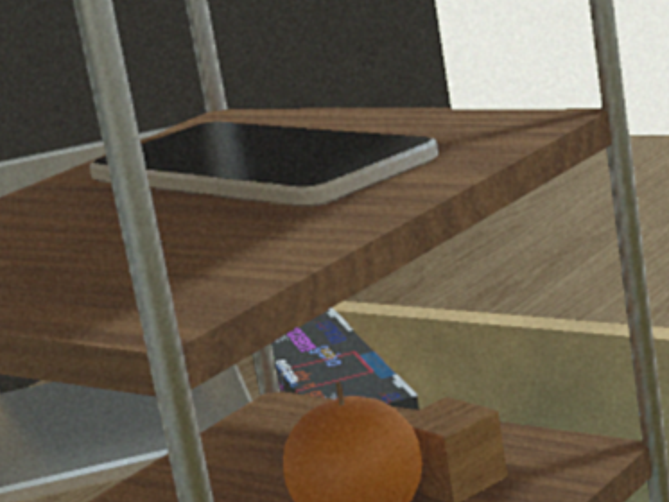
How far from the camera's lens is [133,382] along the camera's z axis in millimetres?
526

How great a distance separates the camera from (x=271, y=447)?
0.836 metres

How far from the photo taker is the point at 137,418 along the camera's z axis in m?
2.598

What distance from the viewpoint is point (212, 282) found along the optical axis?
1.891 ft

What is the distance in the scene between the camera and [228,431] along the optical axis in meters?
0.865
